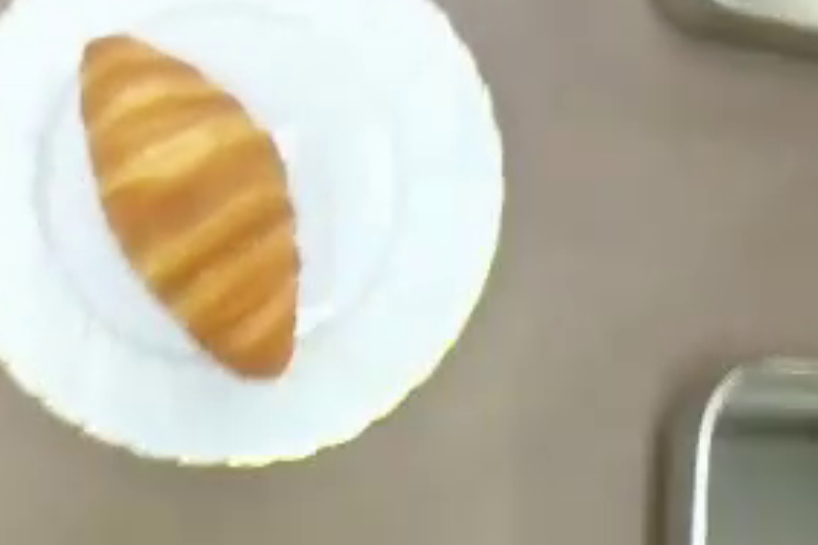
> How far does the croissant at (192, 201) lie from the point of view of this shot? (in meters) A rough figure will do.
roughly 0.36 metres
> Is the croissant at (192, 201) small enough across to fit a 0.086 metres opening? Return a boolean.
true
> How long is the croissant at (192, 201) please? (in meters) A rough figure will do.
roughly 0.13 metres
